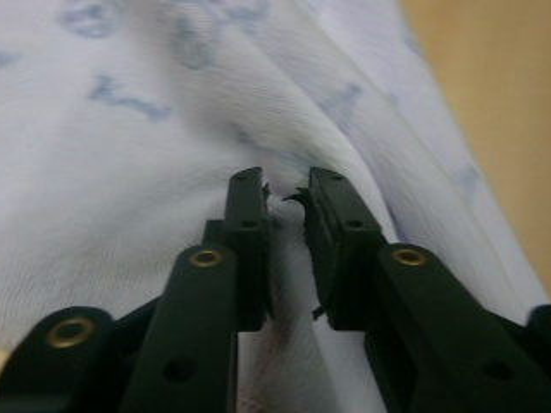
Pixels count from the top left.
> Which object has the greater depth, point column 181, row 303 or point column 61, row 110?
point column 61, row 110
> Estimate depth: the towel at pixel column 68, row 129.
roughly 4.5 inches
> Could you check which is nearer to the camera, point column 243, row 253 or point column 200, row 128?
point column 243, row 253
> how far is the towel at pixel column 68, row 129 from point column 61, row 110 in real life
roughly 0.3 inches
> How far does the camera sit from point column 64, row 124?
roughly 4.5 inches
